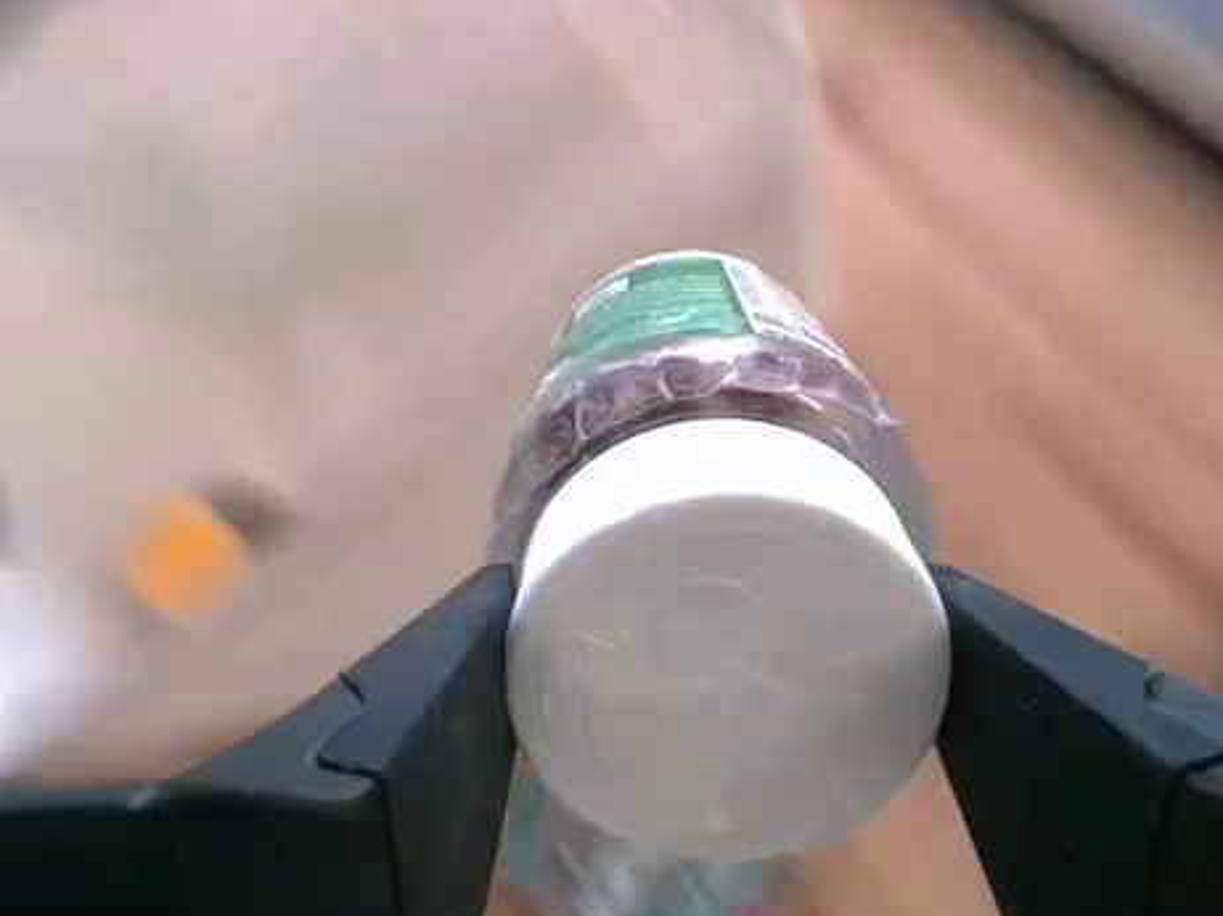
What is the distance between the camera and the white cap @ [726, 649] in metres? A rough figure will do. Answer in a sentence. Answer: The range from the camera to the white cap @ [726, 649] is 0.09 m.
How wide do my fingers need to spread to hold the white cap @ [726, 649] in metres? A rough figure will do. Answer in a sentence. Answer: The white cap @ [726, 649] has a width of 0.05 m.
